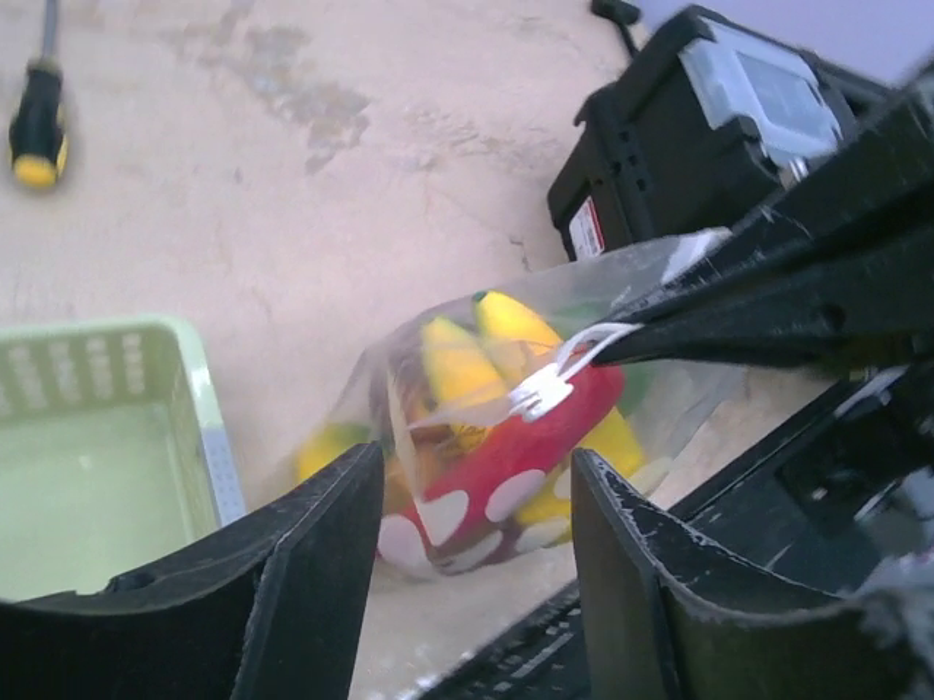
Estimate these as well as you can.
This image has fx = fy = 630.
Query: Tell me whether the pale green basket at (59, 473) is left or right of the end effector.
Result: left
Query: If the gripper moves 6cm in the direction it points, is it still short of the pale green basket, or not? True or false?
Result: True.
